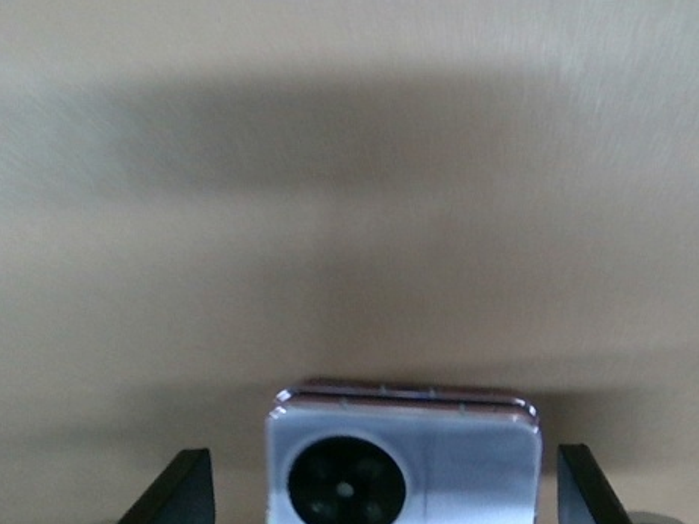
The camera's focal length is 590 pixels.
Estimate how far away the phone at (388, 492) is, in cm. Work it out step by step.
True span ≈ 7.0 cm
Opposite edges: (270, 492), (536, 492)
Span in pixels = 536 - 270 = 266 px
Distance from the camera = focal length · true span / span in pixels = 590 · 7.0 / 266 = 15.5 cm
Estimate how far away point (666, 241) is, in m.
0.148
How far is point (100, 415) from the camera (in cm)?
17.0
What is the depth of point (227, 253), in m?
0.156
